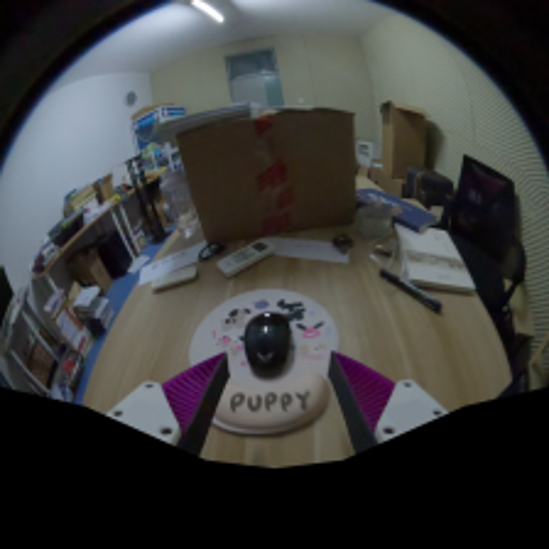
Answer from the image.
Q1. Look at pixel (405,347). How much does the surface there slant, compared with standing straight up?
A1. 90°

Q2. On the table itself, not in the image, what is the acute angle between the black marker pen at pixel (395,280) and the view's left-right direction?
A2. 55°

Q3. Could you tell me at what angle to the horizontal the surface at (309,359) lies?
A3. 1°

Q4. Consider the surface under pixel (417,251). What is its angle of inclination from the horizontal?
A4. 1°

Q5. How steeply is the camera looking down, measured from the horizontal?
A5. 39°

